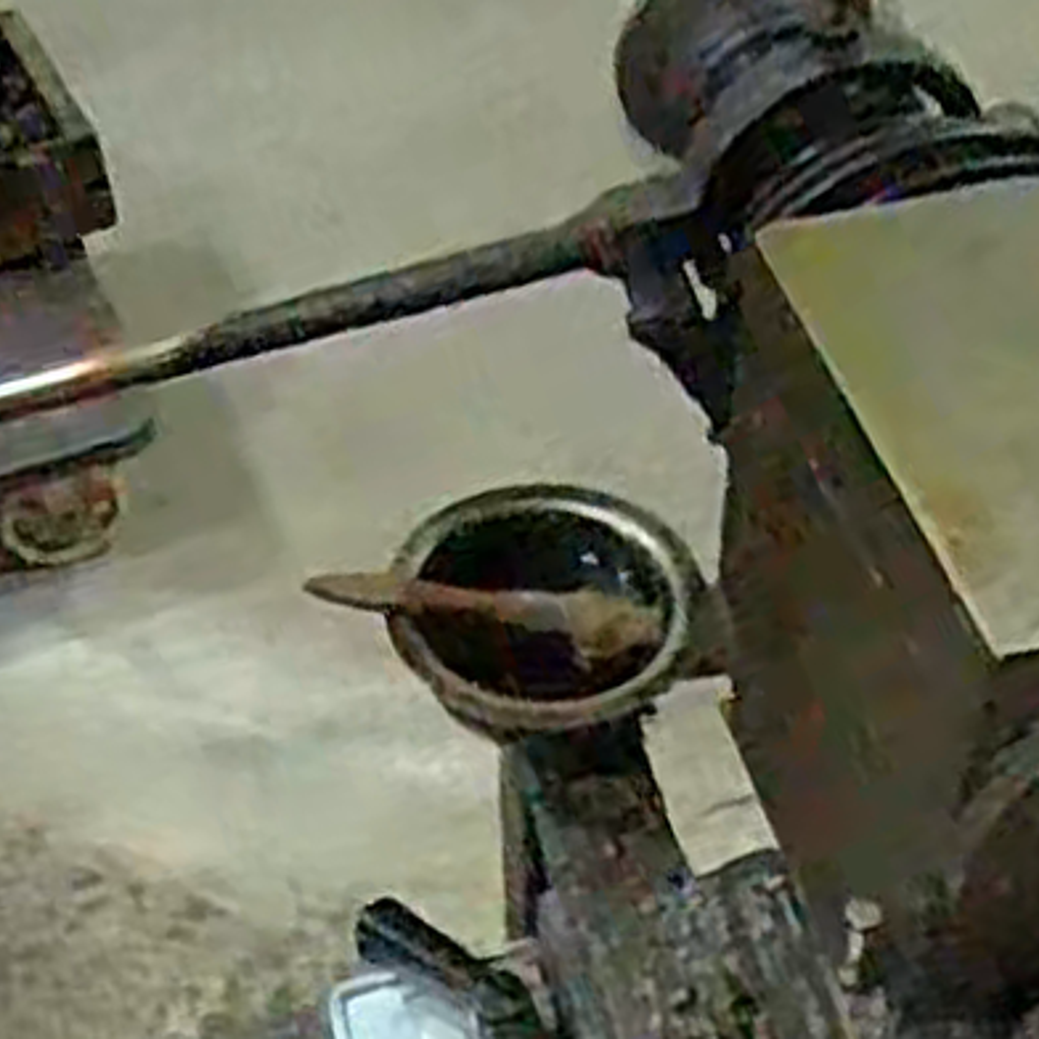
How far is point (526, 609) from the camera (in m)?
0.726
